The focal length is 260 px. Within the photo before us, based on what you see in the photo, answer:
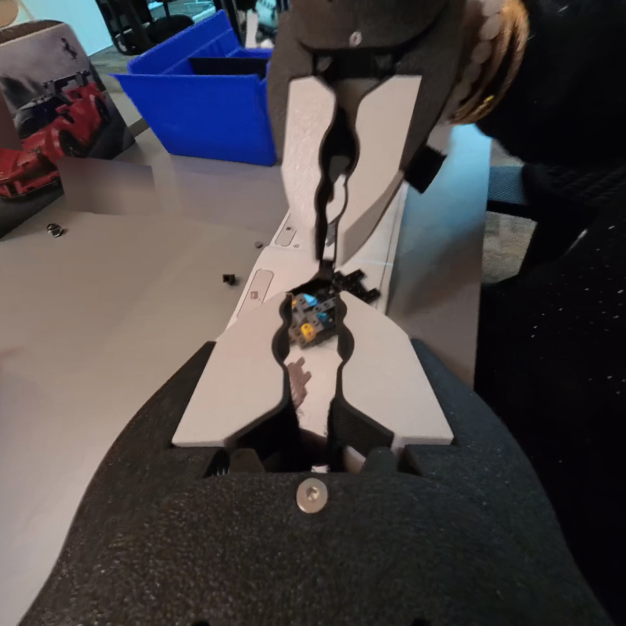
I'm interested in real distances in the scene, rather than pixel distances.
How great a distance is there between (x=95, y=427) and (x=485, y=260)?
53.00 inches

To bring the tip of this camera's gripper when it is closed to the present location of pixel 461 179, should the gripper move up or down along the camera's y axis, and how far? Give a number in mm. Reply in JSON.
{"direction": "up", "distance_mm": 149}

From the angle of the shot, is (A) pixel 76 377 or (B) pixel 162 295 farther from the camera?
(B) pixel 162 295

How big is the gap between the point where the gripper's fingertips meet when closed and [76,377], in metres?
0.215

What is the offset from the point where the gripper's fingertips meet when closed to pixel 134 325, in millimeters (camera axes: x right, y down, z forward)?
(-162, 20, 94)

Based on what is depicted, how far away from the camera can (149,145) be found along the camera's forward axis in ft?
1.437

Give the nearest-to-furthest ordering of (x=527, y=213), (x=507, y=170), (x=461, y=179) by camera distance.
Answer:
1. (x=461, y=179)
2. (x=527, y=213)
3. (x=507, y=170)

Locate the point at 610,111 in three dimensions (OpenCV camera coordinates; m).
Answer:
(0.209, -0.142, 0.185)

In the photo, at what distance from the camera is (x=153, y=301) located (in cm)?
25.2

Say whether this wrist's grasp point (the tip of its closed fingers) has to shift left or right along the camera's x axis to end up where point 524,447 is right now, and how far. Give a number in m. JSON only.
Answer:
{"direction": "right", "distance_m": 0.122}

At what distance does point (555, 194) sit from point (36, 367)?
56.1 cm

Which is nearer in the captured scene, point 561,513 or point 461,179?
point 561,513

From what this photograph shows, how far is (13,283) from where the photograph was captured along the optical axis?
0.930 feet

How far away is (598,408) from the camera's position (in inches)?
5.17

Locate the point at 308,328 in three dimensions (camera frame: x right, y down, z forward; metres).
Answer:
(-0.003, 0.012, 0.207)

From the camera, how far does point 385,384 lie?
77mm

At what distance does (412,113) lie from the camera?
12.2 cm

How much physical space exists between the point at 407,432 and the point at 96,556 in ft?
0.214

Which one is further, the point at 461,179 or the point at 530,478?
the point at 461,179

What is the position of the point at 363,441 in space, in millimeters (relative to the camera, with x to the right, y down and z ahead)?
(14, 35, 71)

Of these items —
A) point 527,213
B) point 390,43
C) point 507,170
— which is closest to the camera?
point 390,43

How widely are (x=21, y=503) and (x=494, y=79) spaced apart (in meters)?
0.412

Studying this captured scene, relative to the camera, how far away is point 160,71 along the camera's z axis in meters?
0.382

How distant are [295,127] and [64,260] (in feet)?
1.043

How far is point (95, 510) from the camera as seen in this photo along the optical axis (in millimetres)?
52

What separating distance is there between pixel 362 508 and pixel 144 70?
0.542m

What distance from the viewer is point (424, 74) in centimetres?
11.9
